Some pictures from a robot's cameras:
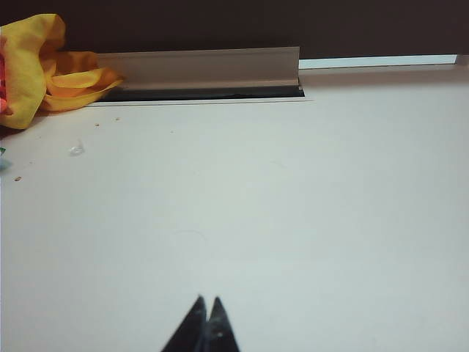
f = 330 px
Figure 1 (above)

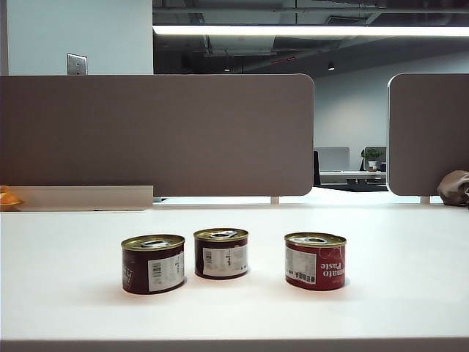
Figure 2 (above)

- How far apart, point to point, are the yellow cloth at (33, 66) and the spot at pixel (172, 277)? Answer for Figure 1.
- The straight-line distance between the yellow cloth at (33, 66) and the spot at pixel (172, 277) is 42.4cm.
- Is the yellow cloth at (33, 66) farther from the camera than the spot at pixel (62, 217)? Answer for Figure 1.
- Yes
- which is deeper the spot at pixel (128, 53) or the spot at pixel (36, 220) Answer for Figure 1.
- From the camera's viewpoint, the farther of the spot at pixel (128, 53) and the spot at pixel (36, 220) is the spot at pixel (128, 53).
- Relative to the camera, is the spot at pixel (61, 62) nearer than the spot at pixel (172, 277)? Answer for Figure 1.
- No
